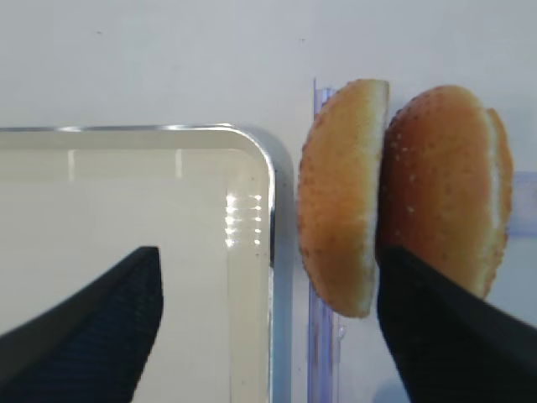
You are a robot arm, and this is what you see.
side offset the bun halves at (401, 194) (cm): right by 4.7
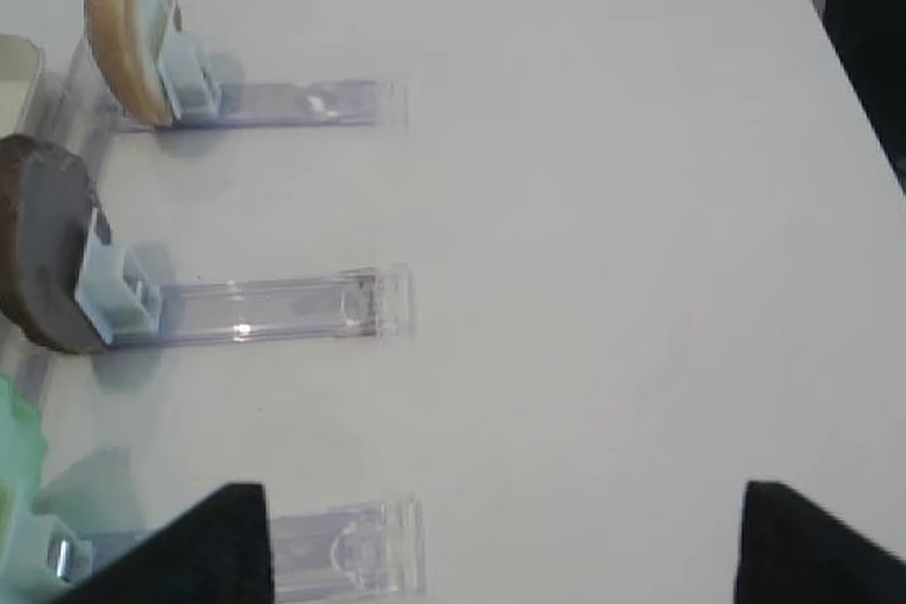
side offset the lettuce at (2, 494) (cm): left by 17.6
